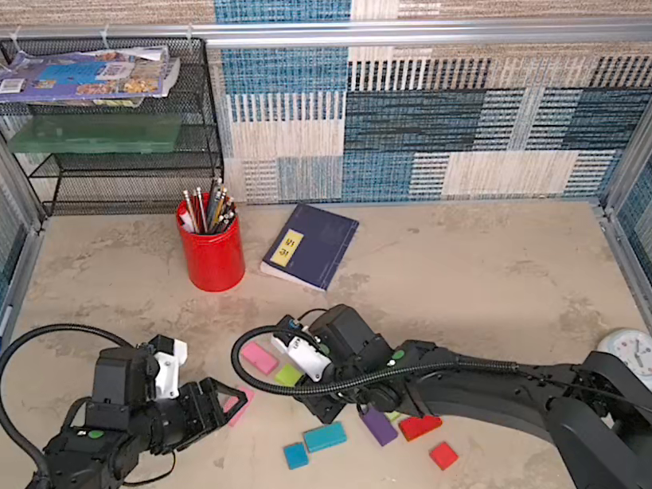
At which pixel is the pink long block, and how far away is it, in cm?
(257, 355), 99.8 cm
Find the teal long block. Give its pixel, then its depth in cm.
(324, 437), 91.6 cm
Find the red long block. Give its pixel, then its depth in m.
(411, 426), 0.934 m
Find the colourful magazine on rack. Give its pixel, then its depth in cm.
(103, 75), 84.9 cm
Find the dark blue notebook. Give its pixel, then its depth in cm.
(310, 245), 116.1 cm
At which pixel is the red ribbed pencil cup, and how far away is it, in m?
(215, 260), 1.081 m
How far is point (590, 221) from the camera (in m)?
1.218
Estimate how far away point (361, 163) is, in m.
1.203
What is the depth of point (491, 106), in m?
1.112
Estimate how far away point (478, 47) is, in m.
1.014
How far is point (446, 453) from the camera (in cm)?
90.1
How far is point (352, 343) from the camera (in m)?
0.724
